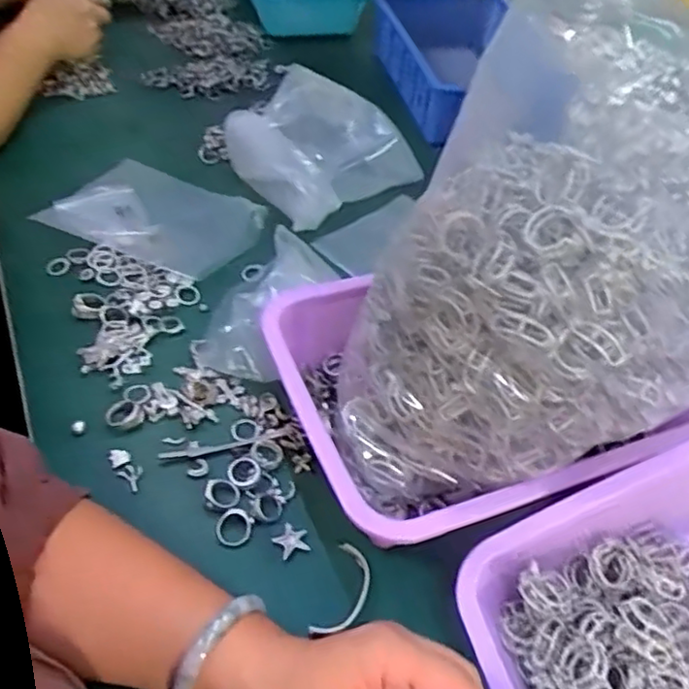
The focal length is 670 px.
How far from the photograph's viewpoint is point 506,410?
0.358 m

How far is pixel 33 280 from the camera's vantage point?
23.76 inches

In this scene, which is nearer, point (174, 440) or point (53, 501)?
point (53, 501)

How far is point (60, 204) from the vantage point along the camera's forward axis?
653 mm

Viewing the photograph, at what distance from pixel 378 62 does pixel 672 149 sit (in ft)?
1.427

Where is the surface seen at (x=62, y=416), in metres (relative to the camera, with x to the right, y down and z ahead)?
(-0.214, 0.055, 0.504)

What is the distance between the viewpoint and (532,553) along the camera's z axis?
41.1 cm

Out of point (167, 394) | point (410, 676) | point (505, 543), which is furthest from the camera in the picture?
point (167, 394)

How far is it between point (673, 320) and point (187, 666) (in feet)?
1.016

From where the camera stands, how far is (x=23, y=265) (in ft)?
1.995

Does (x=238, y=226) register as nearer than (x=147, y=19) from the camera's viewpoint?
Yes

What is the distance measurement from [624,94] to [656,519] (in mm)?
679

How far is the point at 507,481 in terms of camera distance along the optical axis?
0.419 meters

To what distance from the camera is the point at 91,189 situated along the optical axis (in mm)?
677

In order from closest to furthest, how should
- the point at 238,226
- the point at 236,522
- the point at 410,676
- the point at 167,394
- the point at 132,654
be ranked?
the point at 410,676, the point at 132,654, the point at 236,522, the point at 167,394, the point at 238,226

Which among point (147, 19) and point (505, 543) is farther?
point (147, 19)

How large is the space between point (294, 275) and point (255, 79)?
1.382ft

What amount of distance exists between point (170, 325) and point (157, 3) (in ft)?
2.034

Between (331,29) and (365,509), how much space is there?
0.787 m

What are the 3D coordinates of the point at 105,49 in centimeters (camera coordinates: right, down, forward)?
(-29.7, -36.5, 82.5)

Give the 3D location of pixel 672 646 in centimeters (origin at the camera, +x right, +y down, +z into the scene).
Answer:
(17.9, 16.4, 36.2)

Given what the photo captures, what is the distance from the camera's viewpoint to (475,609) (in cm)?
39.1

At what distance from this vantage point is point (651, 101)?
88.3 centimetres
